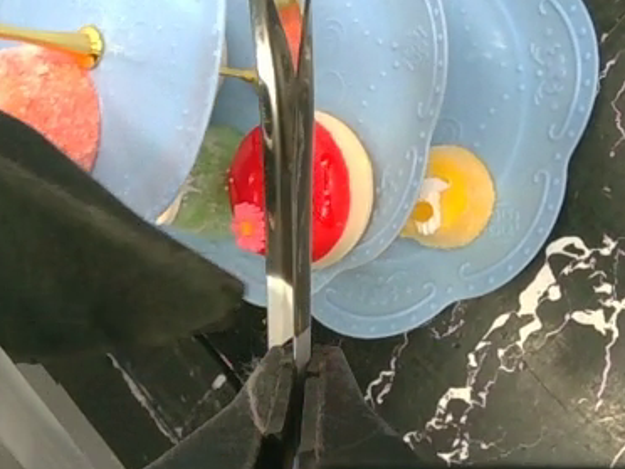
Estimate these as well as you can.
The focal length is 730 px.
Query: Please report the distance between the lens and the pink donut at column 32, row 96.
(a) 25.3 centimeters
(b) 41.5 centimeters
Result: (a)
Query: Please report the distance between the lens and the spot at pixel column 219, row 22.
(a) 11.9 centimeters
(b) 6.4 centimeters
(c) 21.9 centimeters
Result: (c)
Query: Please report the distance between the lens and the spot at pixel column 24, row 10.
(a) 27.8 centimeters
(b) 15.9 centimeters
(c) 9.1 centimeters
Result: (a)
